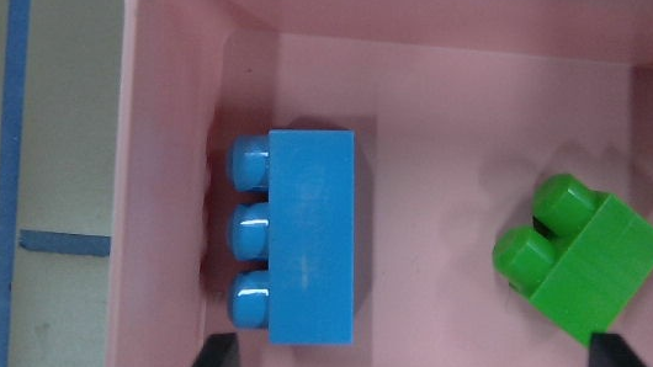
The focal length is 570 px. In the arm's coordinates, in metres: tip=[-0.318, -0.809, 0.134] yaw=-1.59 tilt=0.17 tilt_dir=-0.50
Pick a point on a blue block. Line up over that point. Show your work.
Blue block: at (301, 229)
Where the gripper would land: (380, 257)
Offset right in the picture ~ -0.038 m
Offset up in the picture ~ 0.019 m
Picture right, in the arm's axes = (cos(yaw), sin(yaw)) = (cos(-1.59), sin(-1.59)) = (-0.019, -1.000)
Picture up, in the arm's axes = (-sin(yaw), cos(yaw)) = (1.000, -0.019)
Move = offset right * picture right + offset up * picture up = -0.038 * (-0.019, -1.000) + 0.019 * (1.000, -0.019) = (0.020, 0.038) m
New position = tip + move = (-0.318, -0.809) + (0.020, 0.038) = (-0.298, -0.771) m
Length of the move = sqrt(0.020**2 + 0.038**2) = 0.043 m
Lined up before the move (within 0.02 m)? 0.043 >= 0.02, so no
